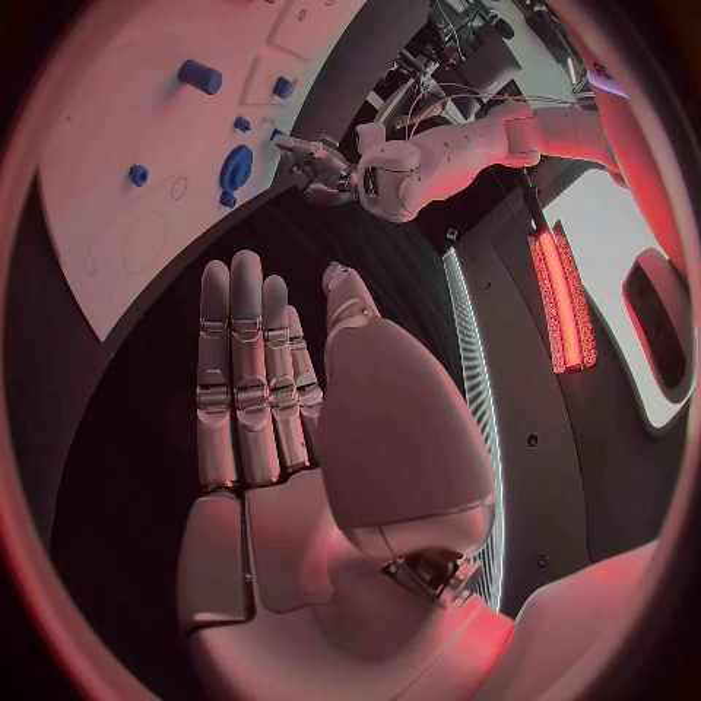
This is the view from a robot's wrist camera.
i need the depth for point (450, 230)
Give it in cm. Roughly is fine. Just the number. 241
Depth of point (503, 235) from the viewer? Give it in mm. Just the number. 1742
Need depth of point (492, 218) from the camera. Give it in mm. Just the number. 2024
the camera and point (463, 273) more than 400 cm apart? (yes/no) No.
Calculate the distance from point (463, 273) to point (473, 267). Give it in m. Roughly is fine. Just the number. 0.16
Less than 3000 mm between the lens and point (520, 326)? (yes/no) Yes.
